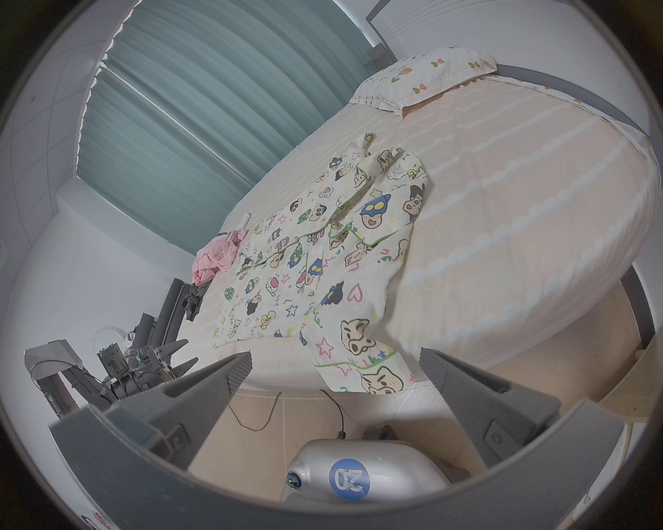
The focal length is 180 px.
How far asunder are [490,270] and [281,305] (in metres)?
0.317

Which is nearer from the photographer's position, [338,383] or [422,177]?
[338,383]

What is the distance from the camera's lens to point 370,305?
0.636 feet

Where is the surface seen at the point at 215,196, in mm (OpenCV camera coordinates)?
(-1283, -761, 1698)

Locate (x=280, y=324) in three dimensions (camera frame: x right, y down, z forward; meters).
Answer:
(-0.085, 0.100, 0.287)

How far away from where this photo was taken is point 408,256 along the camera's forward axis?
0.212m

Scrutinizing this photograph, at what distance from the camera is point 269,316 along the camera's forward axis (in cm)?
32.9

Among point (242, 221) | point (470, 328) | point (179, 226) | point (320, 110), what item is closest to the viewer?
point (470, 328)

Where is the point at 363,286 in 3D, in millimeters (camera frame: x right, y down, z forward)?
(38, 25, 207)

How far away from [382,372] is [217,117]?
6.524 ft

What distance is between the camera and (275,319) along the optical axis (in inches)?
11.94

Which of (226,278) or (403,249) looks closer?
(403,249)

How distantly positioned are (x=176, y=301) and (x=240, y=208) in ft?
5.845

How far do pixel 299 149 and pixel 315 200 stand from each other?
2.729 feet

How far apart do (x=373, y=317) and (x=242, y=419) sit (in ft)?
3.892

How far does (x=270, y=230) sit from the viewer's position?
1.694ft

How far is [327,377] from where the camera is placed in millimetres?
210

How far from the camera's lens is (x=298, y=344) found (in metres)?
0.257

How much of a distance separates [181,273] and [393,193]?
2.972 meters

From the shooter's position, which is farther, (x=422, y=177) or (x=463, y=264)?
(x=422, y=177)

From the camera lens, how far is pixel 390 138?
380 mm

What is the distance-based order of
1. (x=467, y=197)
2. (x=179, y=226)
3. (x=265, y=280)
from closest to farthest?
(x=467, y=197) → (x=265, y=280) → (x=179, y=226)

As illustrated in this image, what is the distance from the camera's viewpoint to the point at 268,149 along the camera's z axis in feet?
4.675
